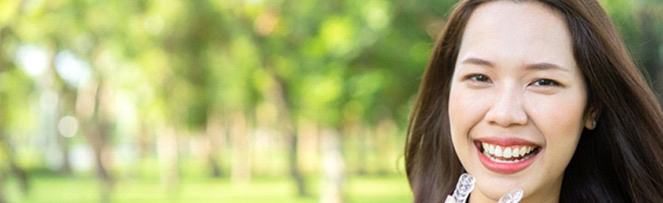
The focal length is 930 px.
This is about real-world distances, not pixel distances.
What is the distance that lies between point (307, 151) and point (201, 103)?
83.1ft

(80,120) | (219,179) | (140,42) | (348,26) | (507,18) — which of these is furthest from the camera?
(219,179)

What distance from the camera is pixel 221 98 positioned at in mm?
24531

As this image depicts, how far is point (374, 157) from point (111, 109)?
13.4 meters

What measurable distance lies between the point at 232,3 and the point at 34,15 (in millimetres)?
5818

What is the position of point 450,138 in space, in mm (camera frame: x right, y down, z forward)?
(313, 97, 2451)

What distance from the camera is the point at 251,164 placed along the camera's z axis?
4294cm

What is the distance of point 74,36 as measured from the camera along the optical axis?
2256 centimetres

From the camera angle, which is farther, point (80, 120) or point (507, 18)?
point (80, 120)

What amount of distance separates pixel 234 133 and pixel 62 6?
19495mm

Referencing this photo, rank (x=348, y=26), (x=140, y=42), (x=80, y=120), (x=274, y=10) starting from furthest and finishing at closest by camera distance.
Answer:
(x=80, y=120) > (x=140, y=42) > (x=274, y=10) > (x=348, y=26)

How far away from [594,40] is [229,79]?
815 inches

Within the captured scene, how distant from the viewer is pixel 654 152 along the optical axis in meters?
2.20

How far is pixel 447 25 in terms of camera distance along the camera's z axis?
227 cm

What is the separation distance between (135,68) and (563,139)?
23765 mm

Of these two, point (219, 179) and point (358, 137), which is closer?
point (358, 137)

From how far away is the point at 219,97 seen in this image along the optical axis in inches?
963

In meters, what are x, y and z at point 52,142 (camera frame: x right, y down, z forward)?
(-13.83, 2.03, 46.12)

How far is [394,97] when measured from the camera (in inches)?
529

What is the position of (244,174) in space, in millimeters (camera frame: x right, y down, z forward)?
(-3434, 2873, 36688)

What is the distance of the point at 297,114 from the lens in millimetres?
19656

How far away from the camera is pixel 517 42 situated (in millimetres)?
1999

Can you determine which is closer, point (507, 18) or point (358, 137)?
point (507, 18)
